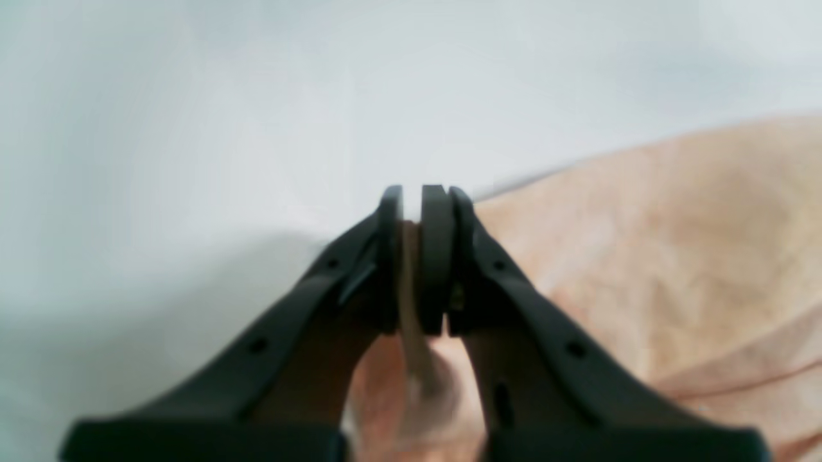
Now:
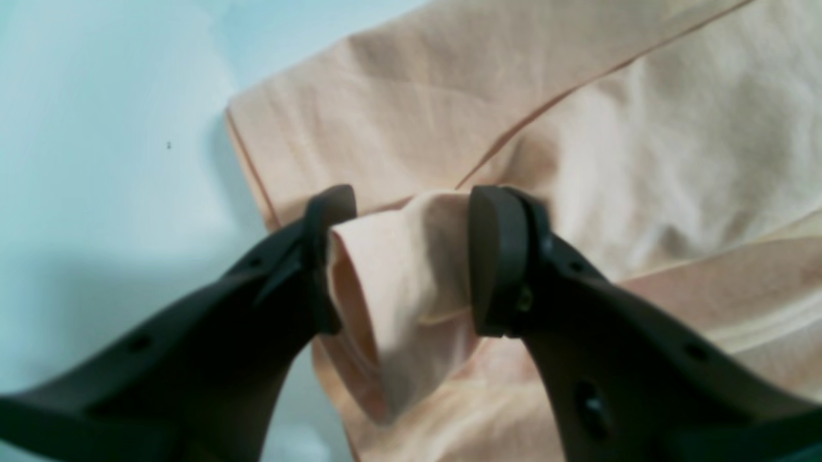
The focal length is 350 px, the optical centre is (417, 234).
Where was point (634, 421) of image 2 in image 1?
on the gripper
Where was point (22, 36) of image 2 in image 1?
[40, 257]
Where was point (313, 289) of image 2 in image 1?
on the gripper
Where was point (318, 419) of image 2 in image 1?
out of view
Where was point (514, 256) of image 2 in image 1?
moved
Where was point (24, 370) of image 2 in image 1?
out of view
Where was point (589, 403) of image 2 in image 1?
on the gripper
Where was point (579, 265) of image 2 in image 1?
on the gripper
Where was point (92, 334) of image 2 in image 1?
out of view
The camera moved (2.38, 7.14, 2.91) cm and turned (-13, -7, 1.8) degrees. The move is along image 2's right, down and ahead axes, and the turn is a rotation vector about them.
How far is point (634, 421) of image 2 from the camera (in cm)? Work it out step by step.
Match in image 1: it moves with the camera, so can't triangulate
Depth by eye ≈ 6.0 cm
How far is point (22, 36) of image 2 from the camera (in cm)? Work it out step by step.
Match in image 1: (40, 257)
Lens distortion: too large to triangulate
Depth by eye ≈ 16.2 cm
